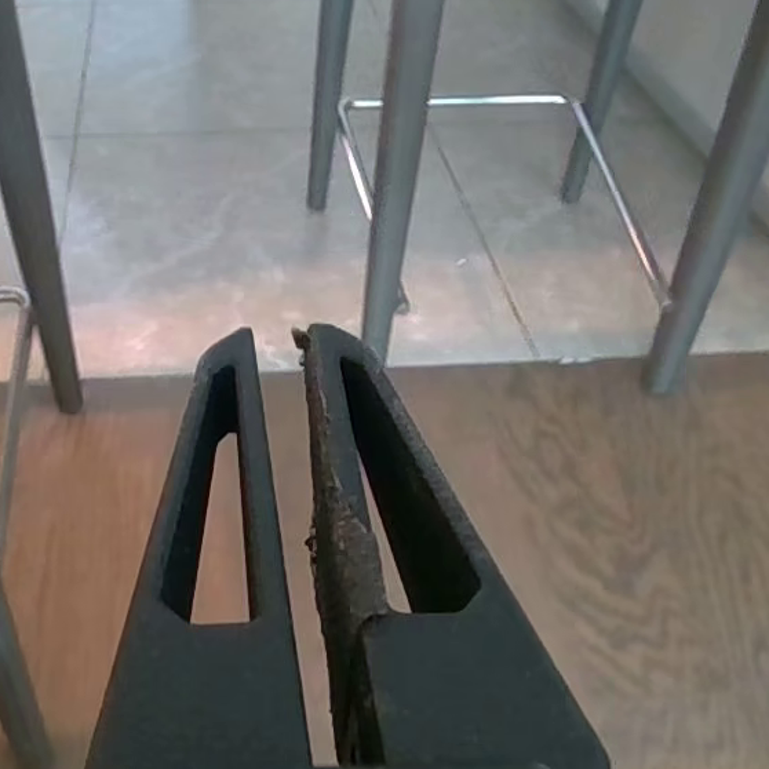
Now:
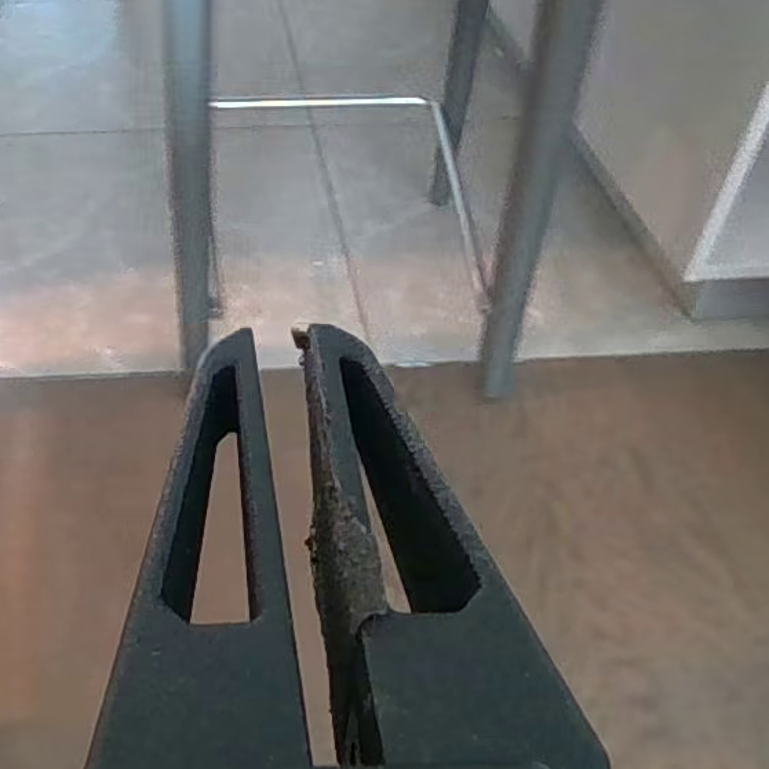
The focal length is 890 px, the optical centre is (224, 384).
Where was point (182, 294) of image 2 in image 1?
[369, 289]
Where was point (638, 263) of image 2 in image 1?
out of view
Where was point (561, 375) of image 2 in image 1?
[723, 370]
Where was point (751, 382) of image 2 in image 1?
out of view
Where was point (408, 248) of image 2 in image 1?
[548, 245]
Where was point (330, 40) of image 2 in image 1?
hidden
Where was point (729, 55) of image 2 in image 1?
out of view
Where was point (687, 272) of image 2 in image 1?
out of view
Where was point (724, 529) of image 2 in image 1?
out of view
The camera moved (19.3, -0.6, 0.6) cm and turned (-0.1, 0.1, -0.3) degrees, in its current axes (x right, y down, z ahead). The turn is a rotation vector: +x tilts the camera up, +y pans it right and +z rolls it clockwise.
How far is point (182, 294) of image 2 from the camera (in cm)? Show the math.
In image 1: (369, 289)
Lens distortion: small
Corrected for the turn = (369, 289) rotated by (0.1, -0.1, 0.3) degrees = (368, 288)
Shift in x = 368 − 182 = 186 px
Pixels from centre = 368 − 224 = 144 px
Depth = (focal length × move right − pixels from centre × move ahead) ÷ shift = (890 × 19.3 − 144 × 0.6) ÷ 186 = (17177 − 86.4) ÷ 186 = 17090.6 ÷ 186 = 91.9 cm
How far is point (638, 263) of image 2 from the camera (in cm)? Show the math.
In image 1: out of view, so can't triangulate
Depth by eye ≈ 117.2 cm
